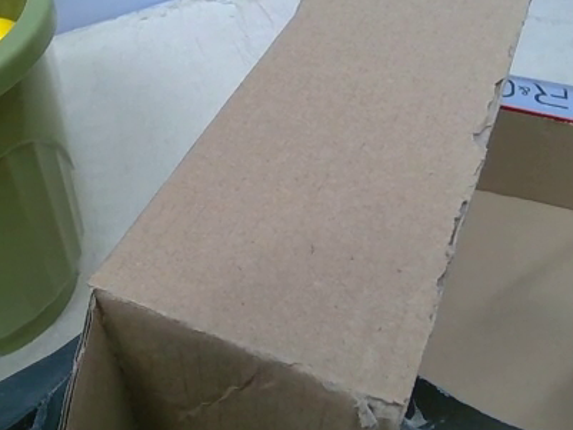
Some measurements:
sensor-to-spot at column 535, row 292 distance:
12.5 in.
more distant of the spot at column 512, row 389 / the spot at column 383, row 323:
The spot at column 512, row 389.
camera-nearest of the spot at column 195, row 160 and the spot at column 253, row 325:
The spot at column 253, row 325.
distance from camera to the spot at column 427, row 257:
3.7 in.
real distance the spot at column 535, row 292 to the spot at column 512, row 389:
2.5 in.
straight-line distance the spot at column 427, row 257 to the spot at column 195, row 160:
2.0 in.
